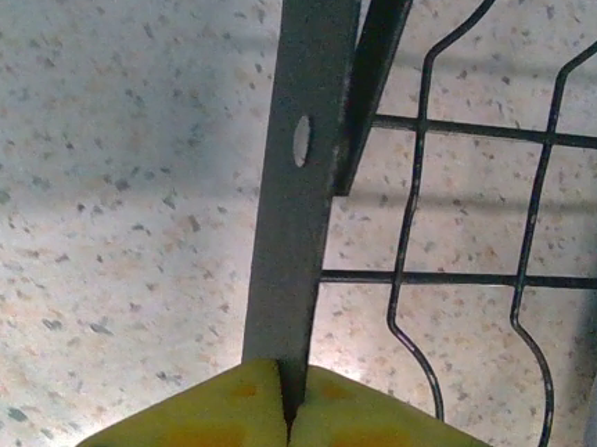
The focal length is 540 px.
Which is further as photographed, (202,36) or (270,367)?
(202,36)

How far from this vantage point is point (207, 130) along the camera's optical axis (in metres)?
0.14

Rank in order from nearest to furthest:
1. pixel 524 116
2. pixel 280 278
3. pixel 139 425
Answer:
pixel 139 425, pixel 280 278, pixel 524 116

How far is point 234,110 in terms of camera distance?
138 mm

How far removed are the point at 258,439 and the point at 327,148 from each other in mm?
40

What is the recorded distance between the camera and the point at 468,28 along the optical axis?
0.15 metres

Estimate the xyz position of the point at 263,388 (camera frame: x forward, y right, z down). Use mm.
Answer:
(81, -5, 24)

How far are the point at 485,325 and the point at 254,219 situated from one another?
80 millimetres

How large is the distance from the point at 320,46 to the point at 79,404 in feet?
0.38

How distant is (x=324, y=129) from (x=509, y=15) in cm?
9.9

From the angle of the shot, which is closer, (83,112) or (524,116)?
(83,112)

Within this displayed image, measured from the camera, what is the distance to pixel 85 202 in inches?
5.30

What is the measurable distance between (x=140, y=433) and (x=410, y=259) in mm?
105

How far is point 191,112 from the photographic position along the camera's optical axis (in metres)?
0.14

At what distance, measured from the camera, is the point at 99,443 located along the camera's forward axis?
65 mm

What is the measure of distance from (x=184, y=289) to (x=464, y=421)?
98 mm

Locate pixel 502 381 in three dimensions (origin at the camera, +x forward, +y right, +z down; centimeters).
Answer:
(17.4, 6.4, 4.9)

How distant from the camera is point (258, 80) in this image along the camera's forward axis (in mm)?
138

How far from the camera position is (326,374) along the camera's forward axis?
0.281 feet

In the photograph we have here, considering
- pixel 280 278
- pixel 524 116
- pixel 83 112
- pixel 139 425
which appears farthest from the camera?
pixel 524 116

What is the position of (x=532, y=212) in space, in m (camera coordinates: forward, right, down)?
(0.164, 0.070, -0.004)

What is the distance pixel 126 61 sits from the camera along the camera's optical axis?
0.13 meters
